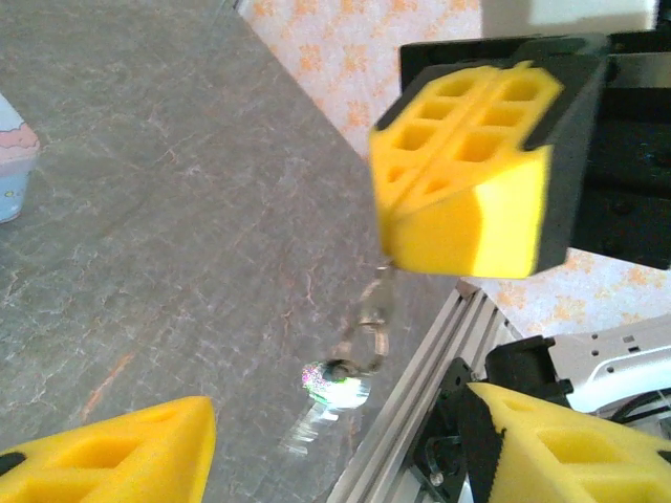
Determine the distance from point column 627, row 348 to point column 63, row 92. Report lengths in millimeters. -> 586 millimeters
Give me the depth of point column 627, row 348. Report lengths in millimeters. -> 367 millimeters
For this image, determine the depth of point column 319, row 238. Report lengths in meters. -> 0.532 meters
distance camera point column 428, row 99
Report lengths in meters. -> 0.120 meters
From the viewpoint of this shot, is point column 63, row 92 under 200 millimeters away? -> No
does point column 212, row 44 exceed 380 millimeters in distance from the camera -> Yes
